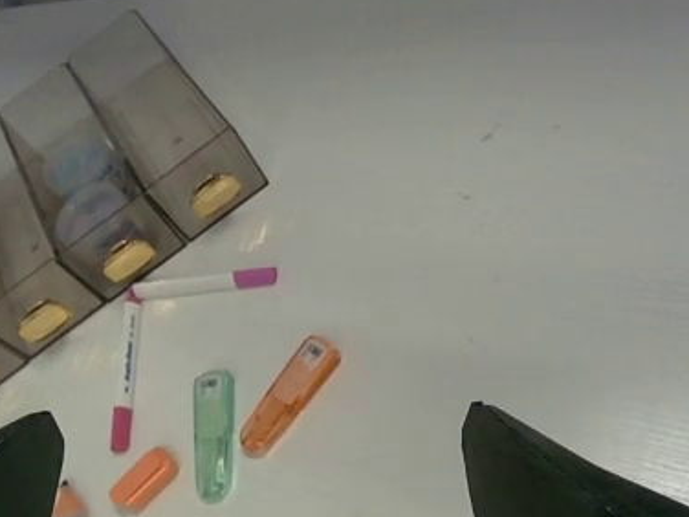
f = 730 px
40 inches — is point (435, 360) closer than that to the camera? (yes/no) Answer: Yes
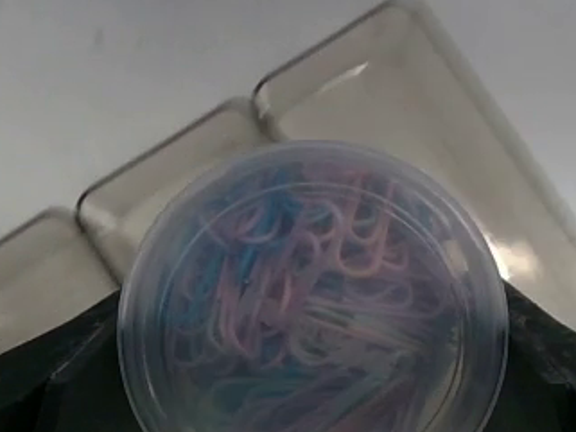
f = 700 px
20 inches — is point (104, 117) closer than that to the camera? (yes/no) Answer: Yes
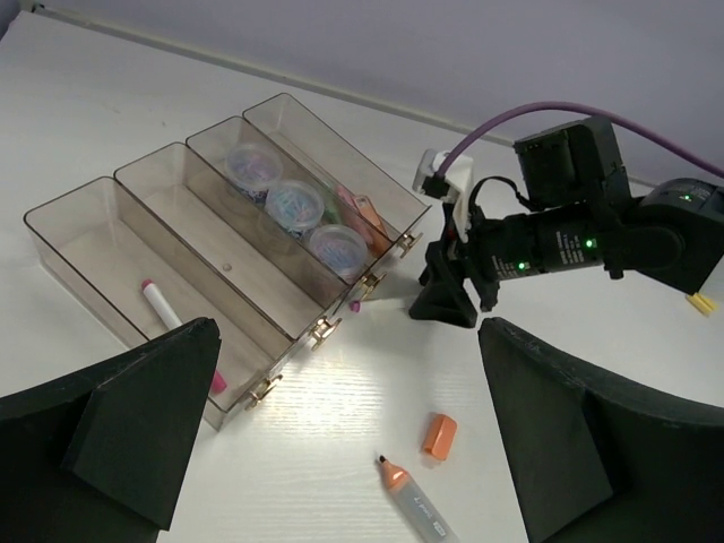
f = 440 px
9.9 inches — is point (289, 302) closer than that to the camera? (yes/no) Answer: No
